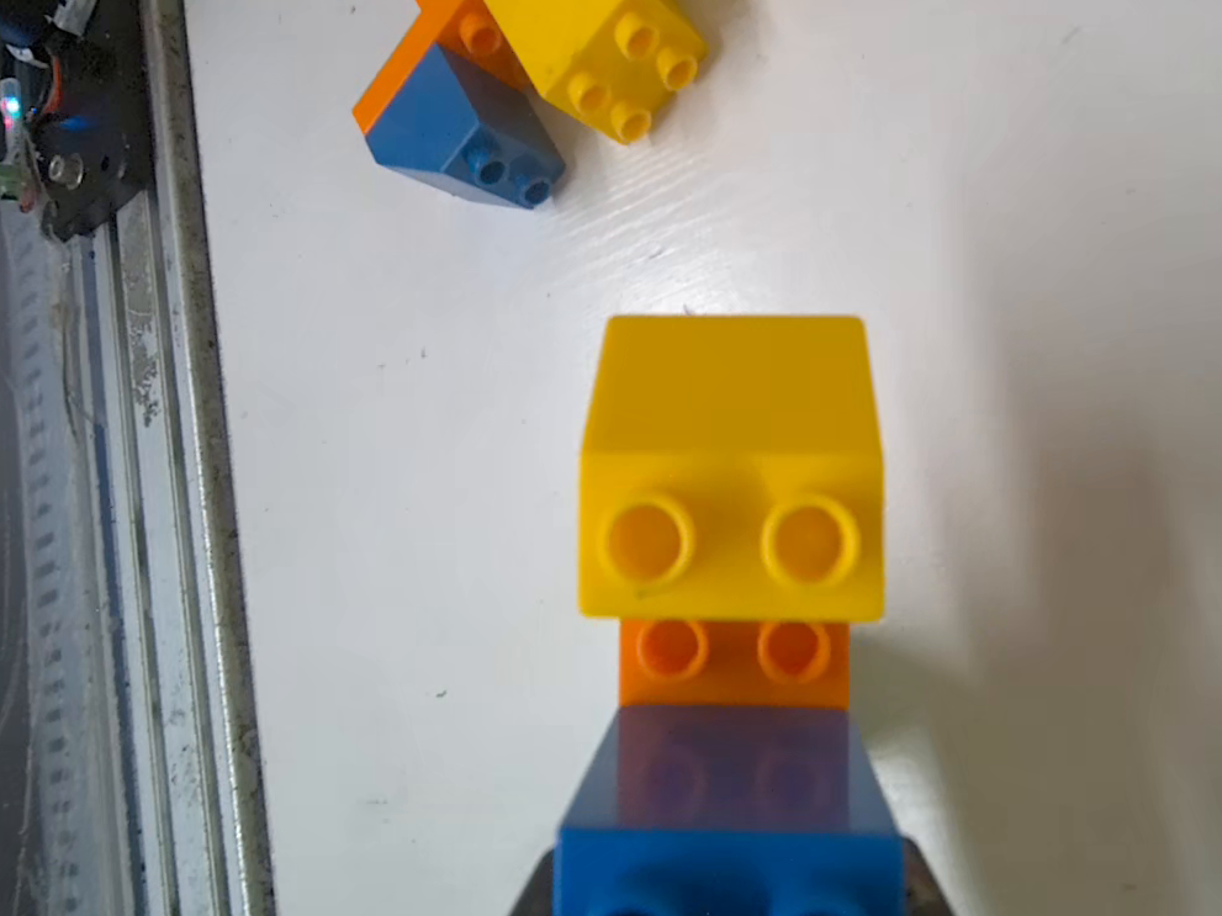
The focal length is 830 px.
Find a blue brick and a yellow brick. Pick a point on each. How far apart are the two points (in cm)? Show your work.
Blue brick: at (729, 862), depth ≈ 7.2 cm
Yellow brick: at (729, 482), depth ≈ 8.6 cm
Difference across the image ≈ 3.0 cm
Depth difference = 8.6 − 7.2 = 1.4 cm
Distance = √(difference across the image² + depth difference²) = √(3.0² + 1.4²) = 3.3 cm
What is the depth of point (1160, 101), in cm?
15.0
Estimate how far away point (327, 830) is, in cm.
24.5
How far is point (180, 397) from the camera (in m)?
0.29
